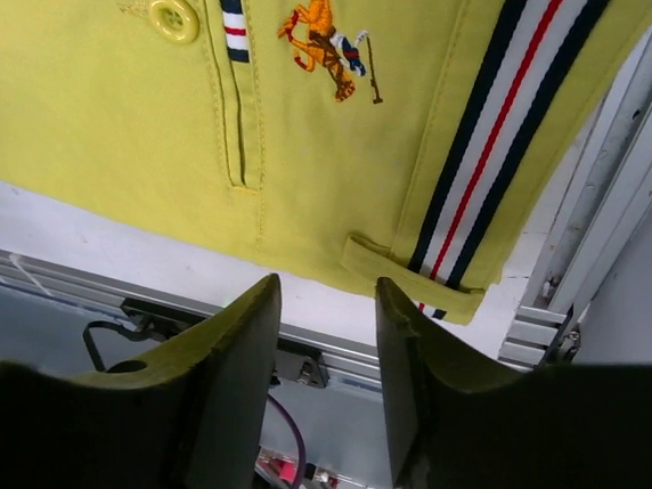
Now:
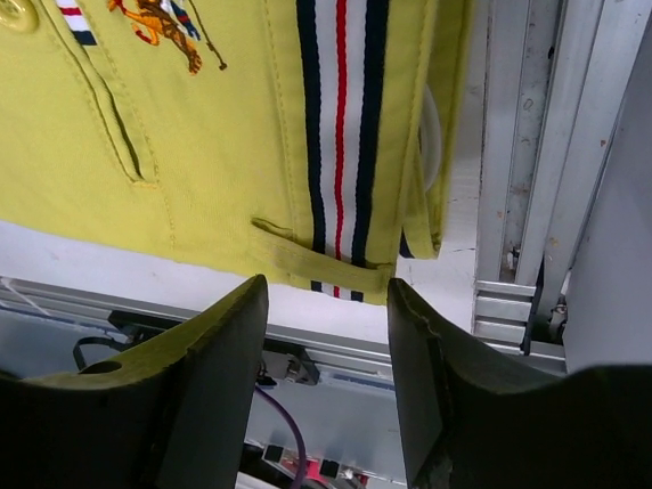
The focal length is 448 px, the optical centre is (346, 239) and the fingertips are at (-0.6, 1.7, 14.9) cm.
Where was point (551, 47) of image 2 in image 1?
[637, 110]
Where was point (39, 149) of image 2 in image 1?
[144, 145]
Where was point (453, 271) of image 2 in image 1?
[501, 295]
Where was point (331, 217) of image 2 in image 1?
[437, 242]
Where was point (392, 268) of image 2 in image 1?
[483, 293]
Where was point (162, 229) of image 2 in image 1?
[249, 233]
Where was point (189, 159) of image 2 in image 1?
[302, 173]
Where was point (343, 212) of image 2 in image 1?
[452, 240]
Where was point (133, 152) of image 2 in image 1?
[243, 159]
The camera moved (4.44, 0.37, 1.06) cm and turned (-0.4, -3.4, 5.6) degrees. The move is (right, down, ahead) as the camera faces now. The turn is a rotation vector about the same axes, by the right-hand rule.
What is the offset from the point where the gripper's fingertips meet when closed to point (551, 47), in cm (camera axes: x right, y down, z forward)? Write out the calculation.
Same point in image 1: (637, 110)
Lens distortion: small
With the camera's turn undone = (637, 110) rotated by (0.4, 3.4, -5.6) degrees = (662, 71)
Parallax in x = 662 − 551 = 111 px
Pixels from centre = 662 − 346 = 316 px
Depth = (focal length × move right − pixels from centre × move ahead) / parallax = (448 × 4.44 − 316 × 1.06) / 111 = (1989.12 − 334.96) / 111 = 1654.16 / 111 = 14.9 cm
Right of the camera = (x − centre x) × depth / focal length = (551 − 346) × 14.9 / 448 = 6.8 cm
Down from the camera = (y − centre y) × depth / focal length = (47 − 239) × 14.9 / 448 = -6.4 cm
From the fingertips = (right, down, depth) − fingertips = (6.8, -6.4, 14.9) − (-0.6, 1.7, 14.9) = (7.4, -8.1, 0.0) cm
Would closing now pinch that exact spot? no
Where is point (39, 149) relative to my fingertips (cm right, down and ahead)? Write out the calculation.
Same point in image 1: (144, 145)
Lens distortion: small
With the camera's turn undone = (144, 145) rotated by (0.4, 3.4, -5.6) degrees = (167, 163)
Parallax in x = 167 − 39 = 128 px
Pixels from centre = 167 − 346 = -179 px
Depth = (focal length × move right − pixels from centre × move ahead) / parallax = (448 × 4.44 − (-179) × 1.06) / 128 = (1989.12 − (-189.74)) / 128 = 2178.86 / 128 = 17.0 cm
Right of the camera ≈ -11.8 cm
Down from the camera ≈ -3.4 cm
From the fingertips = (right, down, depth) − fingertips = (-11.8, -3.4, 17.0) − (-0.6, 1.7, 14.9) = (-11.2, -5.1, 2.1) cm
Would closing now pinch that exact spot? no
